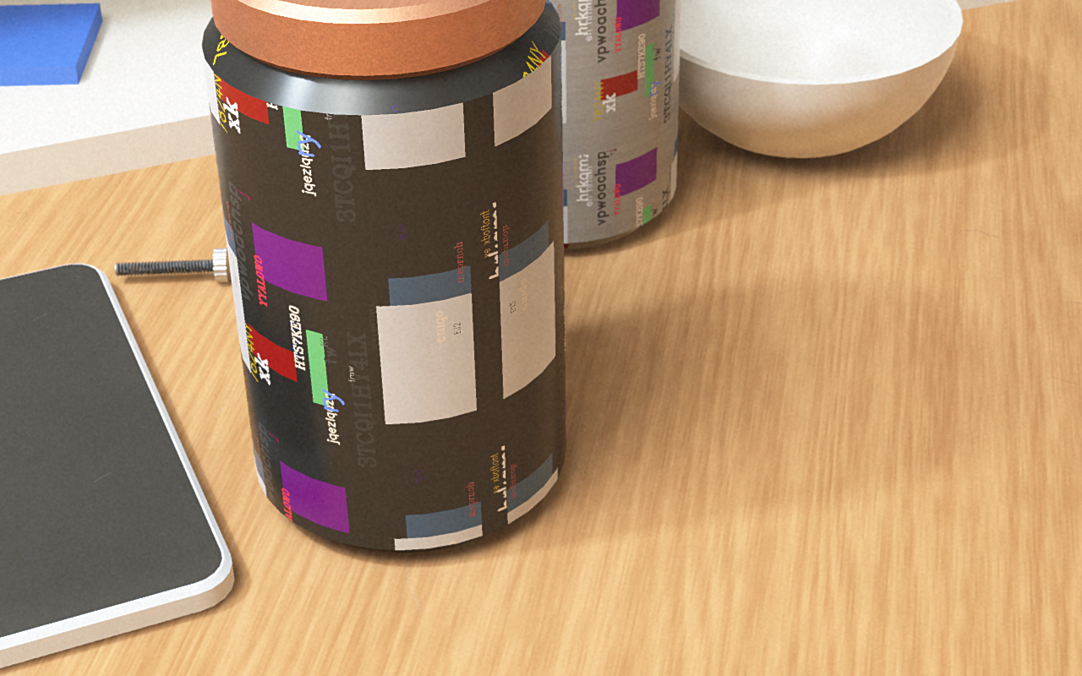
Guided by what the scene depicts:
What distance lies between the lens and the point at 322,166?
38.7 cm

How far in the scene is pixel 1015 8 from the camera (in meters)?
0.682

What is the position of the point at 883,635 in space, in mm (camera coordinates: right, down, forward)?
(75, 65, 425)

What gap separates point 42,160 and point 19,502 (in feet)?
0.535

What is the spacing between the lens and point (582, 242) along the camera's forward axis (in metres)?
0.549

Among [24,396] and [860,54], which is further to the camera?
[860,54]

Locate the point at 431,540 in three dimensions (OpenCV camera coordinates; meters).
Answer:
(-0.025, 0.046, 0.441)

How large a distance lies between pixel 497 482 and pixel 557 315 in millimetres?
40

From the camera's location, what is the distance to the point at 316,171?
1.272 feet

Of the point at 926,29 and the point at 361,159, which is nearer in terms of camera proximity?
the point at 361,159

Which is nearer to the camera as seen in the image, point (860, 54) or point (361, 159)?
point (361, 159)

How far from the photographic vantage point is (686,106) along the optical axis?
58.6 centimetres

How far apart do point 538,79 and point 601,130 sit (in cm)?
13.6

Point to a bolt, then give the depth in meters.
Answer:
[181,266], 0.543 meters

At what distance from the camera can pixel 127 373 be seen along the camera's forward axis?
496mm

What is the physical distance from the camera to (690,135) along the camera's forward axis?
611mm

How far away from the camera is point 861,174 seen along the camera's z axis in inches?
23.19

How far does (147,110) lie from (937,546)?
287 mm
